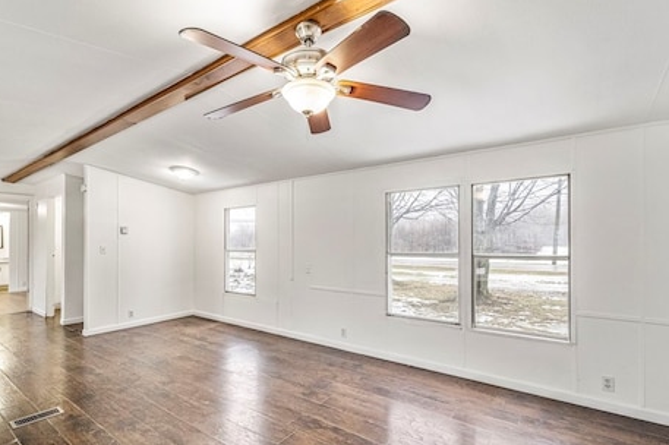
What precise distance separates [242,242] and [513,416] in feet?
14.9

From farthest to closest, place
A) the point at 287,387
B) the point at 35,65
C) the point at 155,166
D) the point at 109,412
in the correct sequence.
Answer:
the point at 155,166 → the point at 287,387 → the point at 109,412 → the point at 35,65

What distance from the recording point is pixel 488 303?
369cm

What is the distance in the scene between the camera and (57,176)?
6.16 metres

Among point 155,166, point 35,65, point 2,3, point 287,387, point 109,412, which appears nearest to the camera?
point 2,3

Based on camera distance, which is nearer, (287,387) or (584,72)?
(584,72)

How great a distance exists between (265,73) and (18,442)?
125 inches

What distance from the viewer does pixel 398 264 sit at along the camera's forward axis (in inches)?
170

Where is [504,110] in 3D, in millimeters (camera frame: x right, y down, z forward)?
(1323, -865, 2900)

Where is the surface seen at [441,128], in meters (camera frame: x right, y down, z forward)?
(0.95, -0.84, 3.30)

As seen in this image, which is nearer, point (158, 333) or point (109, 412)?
point (109, 412)

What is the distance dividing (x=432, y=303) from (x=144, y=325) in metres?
4.73

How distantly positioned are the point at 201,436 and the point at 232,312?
3631 millimetres

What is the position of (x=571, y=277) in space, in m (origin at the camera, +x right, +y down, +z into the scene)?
(2.12, 0.51, 3.25)

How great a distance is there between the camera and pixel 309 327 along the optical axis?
197 inches

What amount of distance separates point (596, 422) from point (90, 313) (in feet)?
20.5

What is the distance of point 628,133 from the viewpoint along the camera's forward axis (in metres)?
3.10

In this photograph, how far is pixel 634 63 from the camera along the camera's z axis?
7.42 feet

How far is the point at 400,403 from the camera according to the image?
310cm

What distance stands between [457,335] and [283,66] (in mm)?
3239

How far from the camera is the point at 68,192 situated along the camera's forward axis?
6.04 meters

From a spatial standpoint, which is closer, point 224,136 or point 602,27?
point 602,27

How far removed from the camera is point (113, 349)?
447 centimetres
